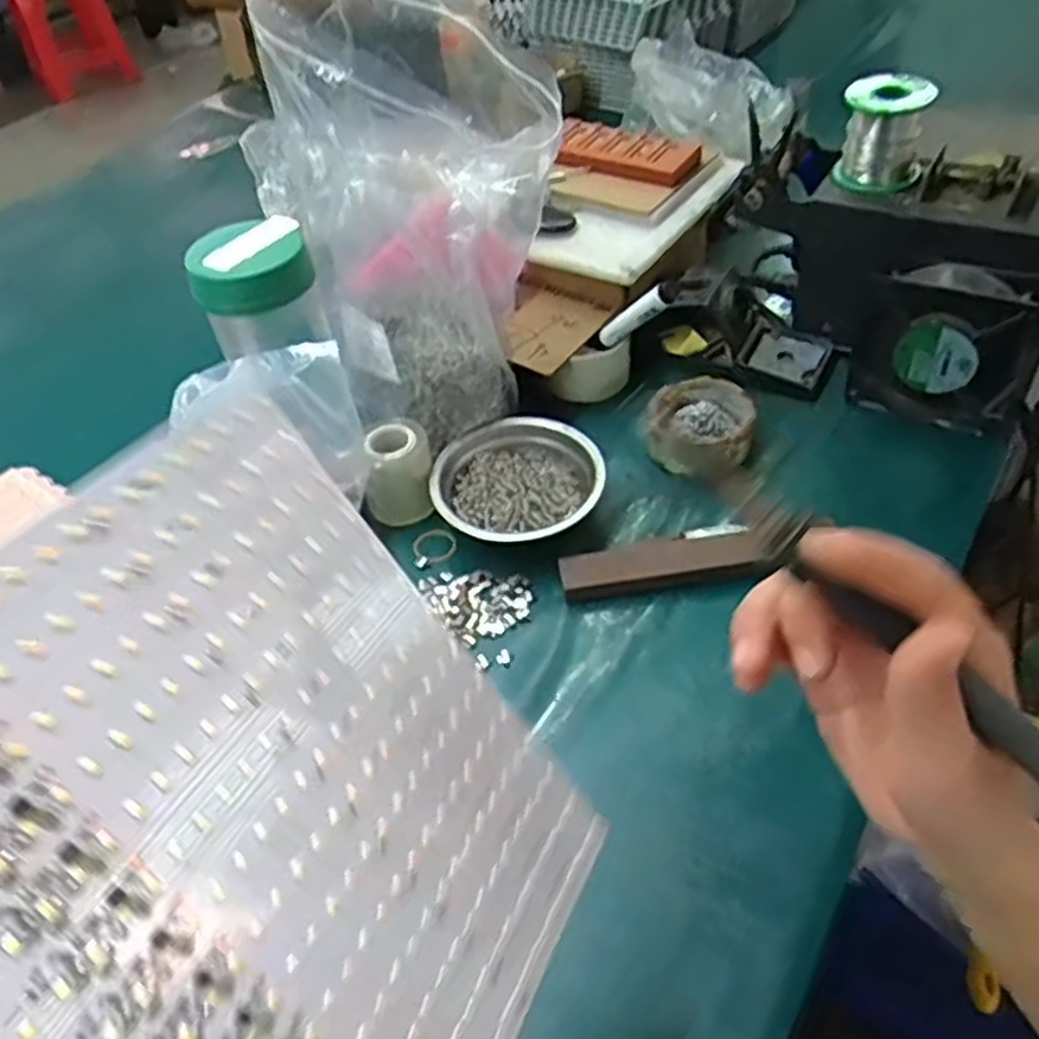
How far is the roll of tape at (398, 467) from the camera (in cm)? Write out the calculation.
Endpoints: (397, 419), (400, 527)
Real size ≈ 8.5 cm
Size in pixels = √((400 − 397)² + (527 − 419)²) = 108 px
Focal length ≈ 830 px
Distance = focal length × real size ÷ size in pixels = 830 × 8.5 ÷ 108 = 65.3 cm
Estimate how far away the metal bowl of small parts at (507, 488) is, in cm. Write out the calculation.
Endpoints: (428, 480), (606, 480)
Real size ≈ 13.7 cm
Size in pixels = 606 − 428 = 178 px
Distance = focal length × real size ÷ size in pixels = 830 × 13.7 ÷ 178 = 63.9 cm
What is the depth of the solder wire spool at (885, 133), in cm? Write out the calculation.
Endpoints: (894, 72), (876, 194)
Real size ≈ 9.5 cm
Size in pixels = √((894 − 876)² + (194 − 72)²) = 123 px
Distance = focal length × real size ÷ size in pixels = 830 × 9.5 ÷ 123 = 64.1 cm
